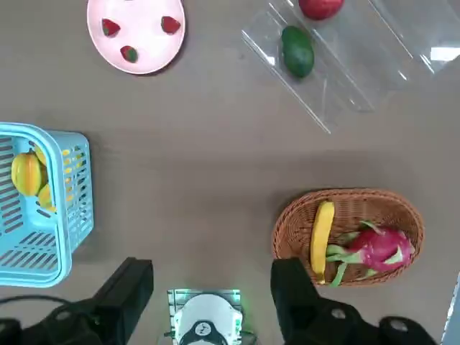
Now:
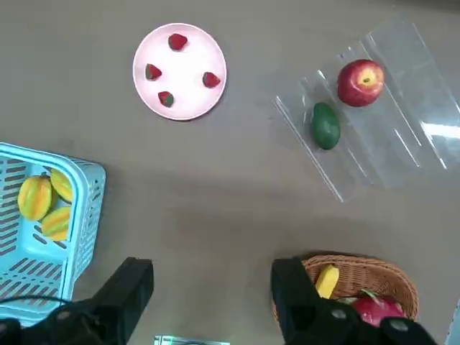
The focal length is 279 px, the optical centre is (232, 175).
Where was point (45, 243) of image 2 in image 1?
[49, 216]
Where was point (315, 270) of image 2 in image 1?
[311, 208]
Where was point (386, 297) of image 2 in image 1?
[389, 226]
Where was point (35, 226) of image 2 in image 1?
[36, 201]
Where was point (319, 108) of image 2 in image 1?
[287, 34]
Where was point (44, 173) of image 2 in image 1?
[30, 149]
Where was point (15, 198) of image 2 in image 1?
[9, 177]
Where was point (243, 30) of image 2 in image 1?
out of view
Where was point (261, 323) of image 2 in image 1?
[267, 267]
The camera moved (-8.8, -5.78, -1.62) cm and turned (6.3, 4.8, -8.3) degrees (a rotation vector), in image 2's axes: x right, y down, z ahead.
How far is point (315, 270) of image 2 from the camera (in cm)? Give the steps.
Same point in image 1: (311, 208)
Lens distortion: small
Corrected for the turn = (311, 208) rotated by (-6.3, -4.8, 8.3) degrees = (280, 248)
Parallax in x = 280 - 315 = -35 px
Pixels from centre = 280 - 232 = 48 px
Depth = (focal length * move right - pixels from centre * move ahead) / parallax = (279 * (-8.8) - 48 * (-1.62)) / (-35) = (-2455.2 - (-77.76)) / (-35) = -2377.44 / (-35) = 67.9 cm
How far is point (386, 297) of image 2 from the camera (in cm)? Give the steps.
Same point in image 1: (389, 226)
Lens distortion: small
Corrected for the turn = (389, 226) rotated by (-6.3, -4.8, 8.3) degrees = (353, 276)
Parallax in x = 353 - 386 = -33 px
Pixels from centre = 353 - 232 = 121 px
Depth = (focal length * move right - pixels from centre * move ahead) / parallax = (279 * (-8.8) - 121 * (-1.62)) / (-33) = (-2455.2 - (-196.02)) / (-33) = -2259.18 / (-33) = 68.5 cm
